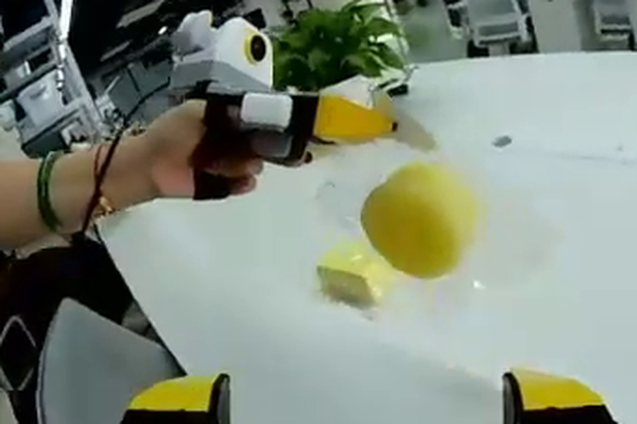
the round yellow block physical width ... 72 mm
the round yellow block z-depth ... 239 mm
